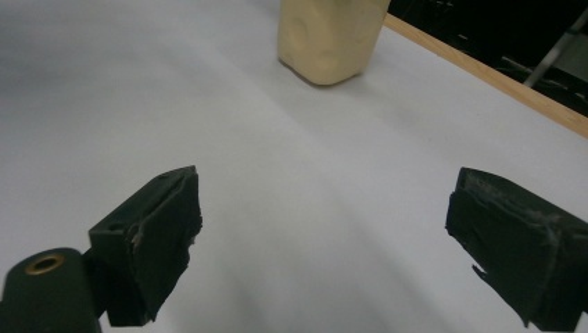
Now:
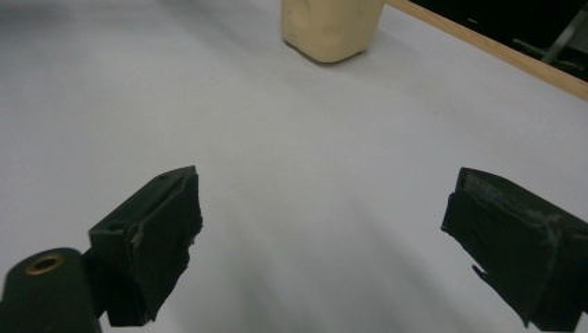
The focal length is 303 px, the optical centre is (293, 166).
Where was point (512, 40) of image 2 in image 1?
[501, 59]
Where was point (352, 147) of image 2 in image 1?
[346, 175]
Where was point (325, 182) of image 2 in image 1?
[318, 212]
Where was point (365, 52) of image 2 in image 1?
[360, 74]
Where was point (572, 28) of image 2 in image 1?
[557, 49]
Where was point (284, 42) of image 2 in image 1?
[280, 61]
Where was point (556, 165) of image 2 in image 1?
[545, 197]
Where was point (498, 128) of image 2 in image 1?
[489, 157]
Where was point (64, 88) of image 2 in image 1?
[53, 103]
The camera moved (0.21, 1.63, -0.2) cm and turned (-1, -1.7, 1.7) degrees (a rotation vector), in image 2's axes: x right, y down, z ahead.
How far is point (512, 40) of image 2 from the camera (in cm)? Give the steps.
Same point in image 1: (501, 59)
Lens distortion: small
Without the rotation = (501, 59) rotated by (1, 1.7, -1.7) degrees = (512, 44)
Shift in y = 44 - 40 = 4 px, too small to triangulate
Estimated depth ~ 148.7 cm
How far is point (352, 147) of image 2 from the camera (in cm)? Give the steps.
Same point in image 1: (346, 175)
Lens distortion: small
Without the rotation = (346, 175) rotated by (1, 1.7, -1.7) degrees = (355, 168)
Shift in y = 168 - 147 = 21 px
Pixels from centre = 168 - 166 = 2 px
Depth = (focal length * move down - pixels from centre * move ahead) / shift = (303 * 1.63 - 2 * (-0.2)) / 21 = (493.89 - (-0.4)) / 21 = 494.29 / 21 = 23.5 cm
